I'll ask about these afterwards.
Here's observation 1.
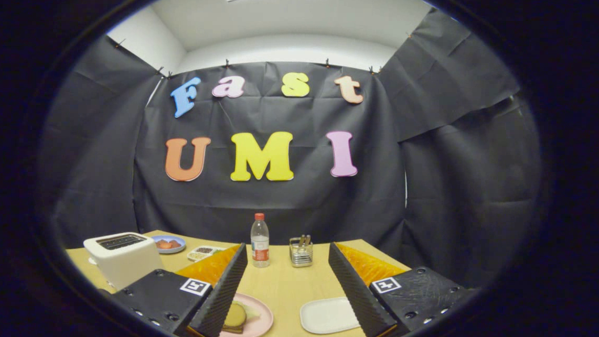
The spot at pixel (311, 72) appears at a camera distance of 106.2 cm.
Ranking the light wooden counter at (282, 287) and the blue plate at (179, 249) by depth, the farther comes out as the blue plate.
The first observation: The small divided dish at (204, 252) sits 51.0 cm from the camera.
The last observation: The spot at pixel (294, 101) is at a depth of 101.1 cm.
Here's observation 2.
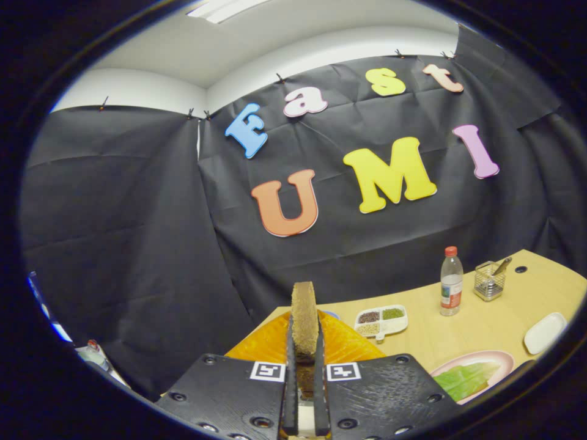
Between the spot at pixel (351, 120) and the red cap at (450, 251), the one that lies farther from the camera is the spot at pixel (351, 120).
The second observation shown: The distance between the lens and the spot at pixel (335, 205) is 82.5 cm.
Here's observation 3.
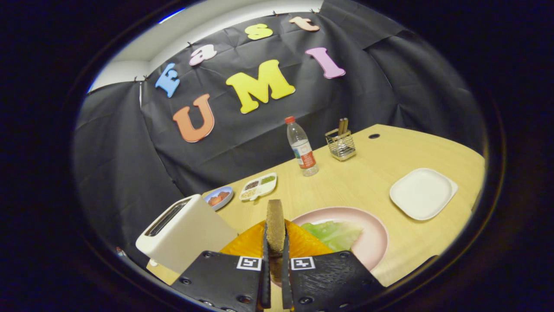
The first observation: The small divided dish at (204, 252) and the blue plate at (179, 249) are 11.8 cm apart.
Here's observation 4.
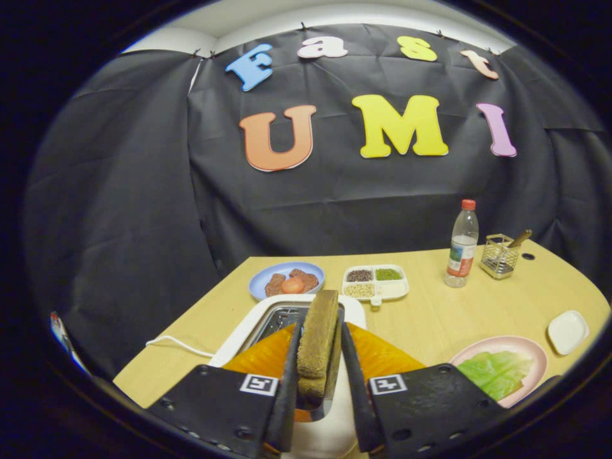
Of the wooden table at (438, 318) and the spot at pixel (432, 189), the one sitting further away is the spot at pixel (432, 189).
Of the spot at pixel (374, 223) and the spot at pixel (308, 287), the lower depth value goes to the spot at pixel (308, 287).
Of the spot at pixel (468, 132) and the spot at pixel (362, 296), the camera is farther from the spot at pixel (468, 132).
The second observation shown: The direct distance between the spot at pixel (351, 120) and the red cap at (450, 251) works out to 77.6 cm.
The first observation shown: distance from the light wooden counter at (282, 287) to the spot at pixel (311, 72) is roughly 139.8 cm
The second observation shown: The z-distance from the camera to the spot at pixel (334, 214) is 82.4 cm.
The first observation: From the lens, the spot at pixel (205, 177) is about 84.5 cm away.
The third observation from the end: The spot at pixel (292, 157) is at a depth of 89.1 cm.
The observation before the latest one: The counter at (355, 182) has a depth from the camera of 32.1 cm.
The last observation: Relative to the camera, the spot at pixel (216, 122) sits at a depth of 68.9 cm.
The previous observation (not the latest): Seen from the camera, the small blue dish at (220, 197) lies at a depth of 53.4 cm.
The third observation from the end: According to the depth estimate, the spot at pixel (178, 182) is 80.9 cm from the camera.
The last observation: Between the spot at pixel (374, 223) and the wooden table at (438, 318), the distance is 49.3 cm.
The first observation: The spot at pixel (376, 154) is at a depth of 97.5 cm.
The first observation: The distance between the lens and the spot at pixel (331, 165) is 96.0 cm.
